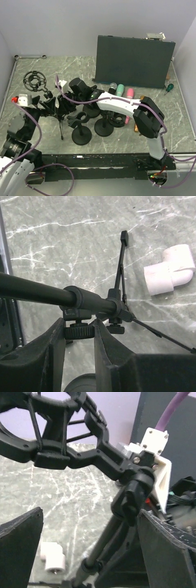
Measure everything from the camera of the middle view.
the white pipe elbow at pixel 169,270 width (centimetres) ... 5.6
range to the tripod legs at pixel 120,261 (centimetres) ... 26.7
closer one (the white pipe elbow at pixel 169,270, the knurled knob at pixel 79,332) ... knurled knob
